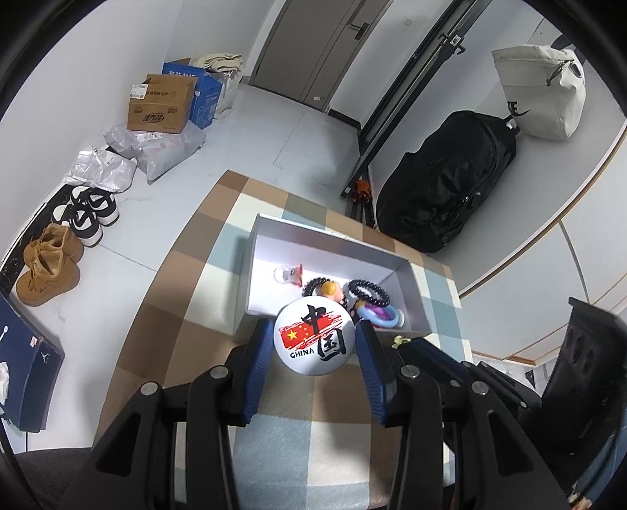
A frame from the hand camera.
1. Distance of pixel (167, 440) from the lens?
~5.2 centimeters
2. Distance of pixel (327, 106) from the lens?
~199.5 centimeters
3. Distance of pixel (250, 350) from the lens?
~8.9 centimeters
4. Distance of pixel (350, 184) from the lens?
~110.9 centimeters
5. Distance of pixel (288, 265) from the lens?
~26.2 centimeters
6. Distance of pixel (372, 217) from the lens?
~109.3 centimeters
